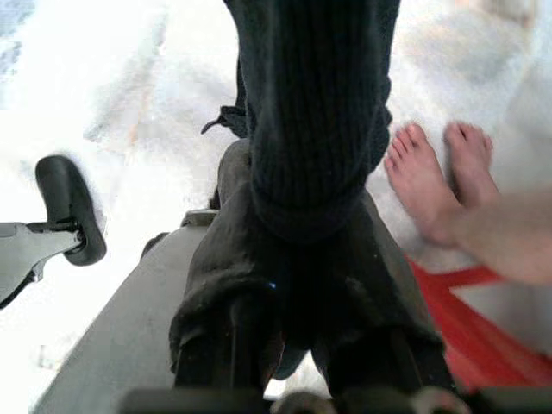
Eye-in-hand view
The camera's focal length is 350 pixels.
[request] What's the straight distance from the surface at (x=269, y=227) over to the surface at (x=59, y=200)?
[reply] A straight line from the surface at (x=269, y=227) to the surface at (x=59, y=200) would be 635 mm long.
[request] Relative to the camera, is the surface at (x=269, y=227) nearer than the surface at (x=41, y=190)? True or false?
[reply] True
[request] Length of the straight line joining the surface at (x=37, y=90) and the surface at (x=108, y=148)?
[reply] The distance from the surface at (x=37, y=90) to the surface at (x=108, y=148) is 144 mm.
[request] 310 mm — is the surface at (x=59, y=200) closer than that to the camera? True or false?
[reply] False
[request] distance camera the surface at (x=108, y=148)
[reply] In camera coordinates, the surface at (x=108, y=148) has a depth of 588 mm.
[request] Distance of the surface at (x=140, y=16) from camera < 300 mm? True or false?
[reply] False
